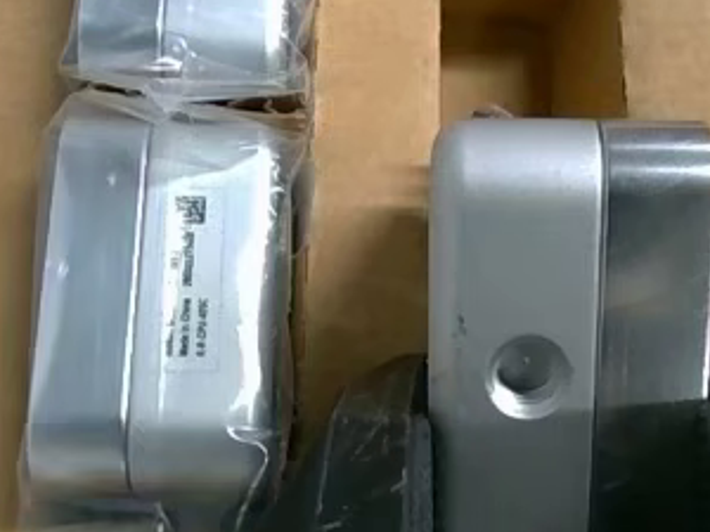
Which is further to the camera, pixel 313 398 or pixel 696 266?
pixel 313 398

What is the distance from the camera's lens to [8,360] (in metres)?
0.10

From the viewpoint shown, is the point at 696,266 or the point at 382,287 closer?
the point at 696,266

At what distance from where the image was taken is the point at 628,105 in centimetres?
12.4

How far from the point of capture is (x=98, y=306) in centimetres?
9.6

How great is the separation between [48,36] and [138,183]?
0.03m

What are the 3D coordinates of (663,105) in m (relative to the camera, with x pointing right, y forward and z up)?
(0.042, 0.125, 0.022)

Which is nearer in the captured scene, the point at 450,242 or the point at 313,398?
the point at 450,242

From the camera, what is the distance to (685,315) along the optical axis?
0.08m

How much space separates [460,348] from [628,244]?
0.66 inches

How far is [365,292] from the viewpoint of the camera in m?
0.11

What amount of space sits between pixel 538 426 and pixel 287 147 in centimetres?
4.6

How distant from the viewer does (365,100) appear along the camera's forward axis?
4.64 inches

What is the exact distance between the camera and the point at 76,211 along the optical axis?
0.327ft

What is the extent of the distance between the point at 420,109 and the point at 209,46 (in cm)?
2.8

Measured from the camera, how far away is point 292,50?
0.11 m

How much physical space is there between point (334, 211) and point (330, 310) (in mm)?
13

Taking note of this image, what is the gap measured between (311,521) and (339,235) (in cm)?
4.8

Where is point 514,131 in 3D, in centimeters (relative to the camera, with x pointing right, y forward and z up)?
(1.4, 8.1, 1.2)

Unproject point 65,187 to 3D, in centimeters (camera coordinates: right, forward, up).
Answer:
(-3.0, 10.0, 0.8)

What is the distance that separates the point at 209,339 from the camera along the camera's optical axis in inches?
3.74
